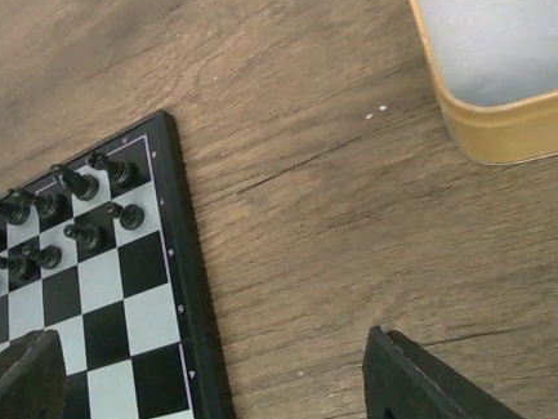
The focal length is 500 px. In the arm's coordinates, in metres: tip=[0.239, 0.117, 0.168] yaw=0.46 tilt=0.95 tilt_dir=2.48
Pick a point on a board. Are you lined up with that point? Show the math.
Board: at (125, 308)
Spot straight below the gripper: (399, 374)
Error right in the image ≈ -0.140 m
Error up in the image ≈ 0.036 m
Image right, in the arm's axes = (cos(yaw), sin(yaw)) = (cos(0.46), sin(0.46)) = (0.896, 0.444)
Image up, in the arm's axes = (-sin(yaw), cos(yaw)) = (-0.444, 0.896)
Move = error right × image right + error up × image up = -0.140 × (0.896, 0.444) + 0.036 × (-0.444, 0.896) = (-0.141, -0.030) m
Goal = tip + move = (0.239, 0.117) + (-0.141, -0.030) = (0.098, 0.087) m
Distance to move = √((-0.141)² + (-0.030)²) = 0.144 m
Lined up (within 0.02 m)? 0.144 ≥ 0.02, so no
